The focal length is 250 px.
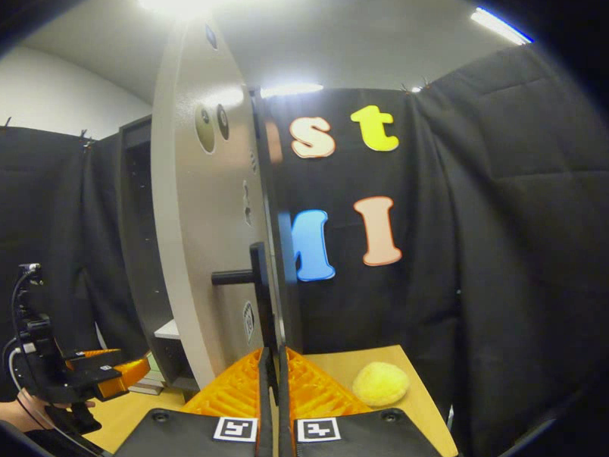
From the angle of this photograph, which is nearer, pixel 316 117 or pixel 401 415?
pixel 401 415

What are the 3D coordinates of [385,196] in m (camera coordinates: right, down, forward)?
(0.346, -0.157, 0.991)

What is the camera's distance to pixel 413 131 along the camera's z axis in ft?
3.360

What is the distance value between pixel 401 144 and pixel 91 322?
185.6 centimetres

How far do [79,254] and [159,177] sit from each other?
4.311 ft

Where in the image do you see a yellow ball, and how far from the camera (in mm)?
(379, 384), 509 mm

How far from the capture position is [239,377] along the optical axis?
96 millimetres

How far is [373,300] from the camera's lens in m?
0.936

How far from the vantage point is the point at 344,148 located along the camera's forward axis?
39.80 inches

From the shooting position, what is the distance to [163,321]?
490 mm

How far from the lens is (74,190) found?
840 mm

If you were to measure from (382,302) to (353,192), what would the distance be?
52.7cm

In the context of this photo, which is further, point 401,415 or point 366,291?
point 366,291

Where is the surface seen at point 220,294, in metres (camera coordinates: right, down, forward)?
(-0.056, 0.050, 0.149)

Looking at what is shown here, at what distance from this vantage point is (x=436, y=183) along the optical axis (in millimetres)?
938

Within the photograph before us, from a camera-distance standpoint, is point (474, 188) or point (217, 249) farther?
point (474, 188)

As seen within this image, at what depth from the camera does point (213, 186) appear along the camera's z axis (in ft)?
0.546

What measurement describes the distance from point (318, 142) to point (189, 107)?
0.950 m
